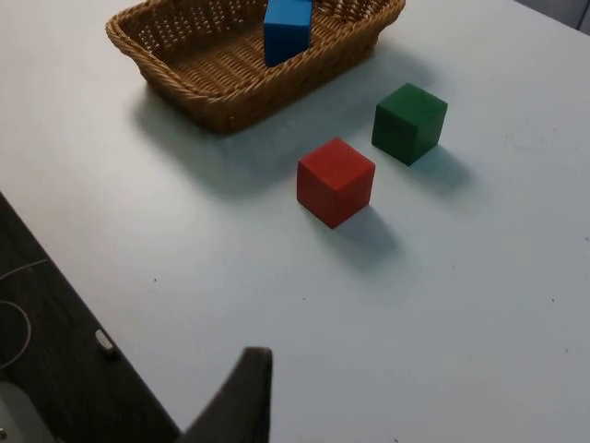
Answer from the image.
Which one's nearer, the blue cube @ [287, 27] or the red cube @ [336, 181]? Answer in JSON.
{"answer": "red cube"}

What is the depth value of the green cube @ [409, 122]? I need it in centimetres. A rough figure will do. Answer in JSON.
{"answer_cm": 52}

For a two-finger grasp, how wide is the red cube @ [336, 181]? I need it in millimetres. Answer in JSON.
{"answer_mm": 74}

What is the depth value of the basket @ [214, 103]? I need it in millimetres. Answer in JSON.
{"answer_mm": 515}

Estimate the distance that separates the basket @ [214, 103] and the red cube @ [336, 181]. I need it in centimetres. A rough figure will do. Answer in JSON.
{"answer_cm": 14}

